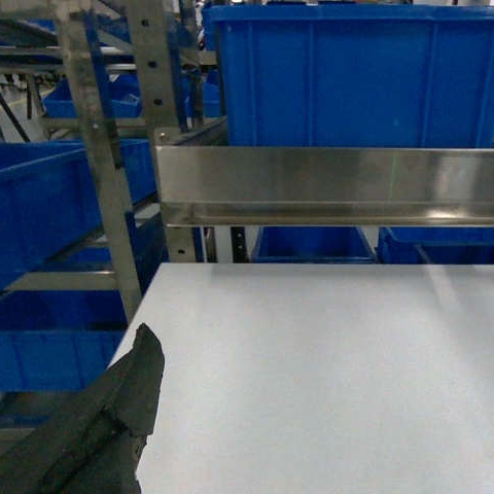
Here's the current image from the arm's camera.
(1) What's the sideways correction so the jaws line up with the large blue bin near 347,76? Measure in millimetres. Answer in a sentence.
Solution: Laterally, the large blue bin near 347,76 lies away from the gripper tips by 44 millimetres to the right.
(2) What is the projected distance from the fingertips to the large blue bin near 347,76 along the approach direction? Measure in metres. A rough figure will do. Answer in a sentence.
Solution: The gripper's remaining advance to be level with the large blue bin near 347,76 is 0.44 metres.
